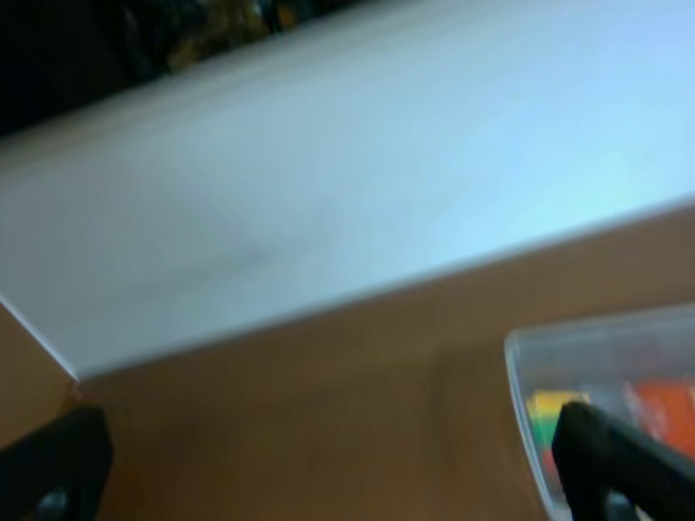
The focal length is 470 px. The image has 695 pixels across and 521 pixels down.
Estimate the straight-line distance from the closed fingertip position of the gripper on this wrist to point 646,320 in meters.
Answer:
0.484

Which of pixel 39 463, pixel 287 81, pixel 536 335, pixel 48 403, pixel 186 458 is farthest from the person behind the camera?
pixel 48 403

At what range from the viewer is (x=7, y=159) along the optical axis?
576 mm

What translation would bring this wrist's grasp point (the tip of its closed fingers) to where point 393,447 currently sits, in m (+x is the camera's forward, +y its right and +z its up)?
(0.451, 0.056, -0.184)

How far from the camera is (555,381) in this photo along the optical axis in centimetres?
51.9

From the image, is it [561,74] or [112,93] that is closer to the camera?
[561,74]

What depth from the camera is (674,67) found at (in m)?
0.587

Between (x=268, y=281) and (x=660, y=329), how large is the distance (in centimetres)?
50.7

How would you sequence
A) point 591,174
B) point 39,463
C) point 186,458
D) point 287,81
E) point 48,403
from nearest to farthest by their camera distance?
1. point 39,463
2. point 287,81
3. point 186,458
4. point 591,174
5. point 48,403

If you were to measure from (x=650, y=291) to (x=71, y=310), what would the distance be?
2.728 feet

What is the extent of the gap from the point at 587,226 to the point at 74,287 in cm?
78.6

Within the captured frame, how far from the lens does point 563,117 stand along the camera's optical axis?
0.614 m

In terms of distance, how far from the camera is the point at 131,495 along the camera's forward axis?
1.959 ft

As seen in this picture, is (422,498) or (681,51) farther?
(681,51)

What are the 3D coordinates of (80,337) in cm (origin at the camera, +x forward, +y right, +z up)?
(75.9, -44.0, -12.8)

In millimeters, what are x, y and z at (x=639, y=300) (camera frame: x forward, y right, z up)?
(604, 372, -51)

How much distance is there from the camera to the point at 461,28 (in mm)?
532

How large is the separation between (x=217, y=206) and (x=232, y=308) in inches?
7.55

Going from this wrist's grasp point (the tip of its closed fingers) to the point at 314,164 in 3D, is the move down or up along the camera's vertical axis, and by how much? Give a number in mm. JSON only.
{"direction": "up", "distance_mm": 160}

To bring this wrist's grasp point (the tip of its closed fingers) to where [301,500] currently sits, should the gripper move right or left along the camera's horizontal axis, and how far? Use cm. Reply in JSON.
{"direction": "left", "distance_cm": 4.9}

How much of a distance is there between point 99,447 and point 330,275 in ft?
2.123

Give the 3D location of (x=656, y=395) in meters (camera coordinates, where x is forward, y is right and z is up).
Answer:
(0.498, 0.325, -0.143)

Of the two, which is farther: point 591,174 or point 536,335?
point 591,174

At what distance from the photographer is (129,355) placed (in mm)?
795

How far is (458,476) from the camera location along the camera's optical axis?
0.502m

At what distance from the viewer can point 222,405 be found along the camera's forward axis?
0.668 m

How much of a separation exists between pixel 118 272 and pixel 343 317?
34.5 cm
